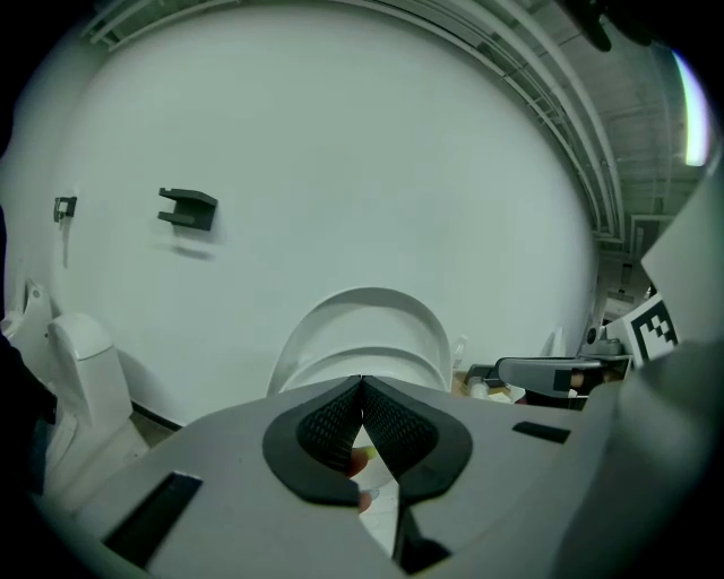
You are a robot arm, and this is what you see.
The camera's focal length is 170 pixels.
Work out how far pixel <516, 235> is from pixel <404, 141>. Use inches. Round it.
26 inches.
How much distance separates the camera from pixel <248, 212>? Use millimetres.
418 millimetres.
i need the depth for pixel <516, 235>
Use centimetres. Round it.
64 centimetres.
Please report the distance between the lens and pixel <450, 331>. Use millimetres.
624 millimetres.
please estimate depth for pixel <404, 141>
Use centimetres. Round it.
47 centimetres.
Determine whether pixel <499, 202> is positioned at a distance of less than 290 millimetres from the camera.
Nope.
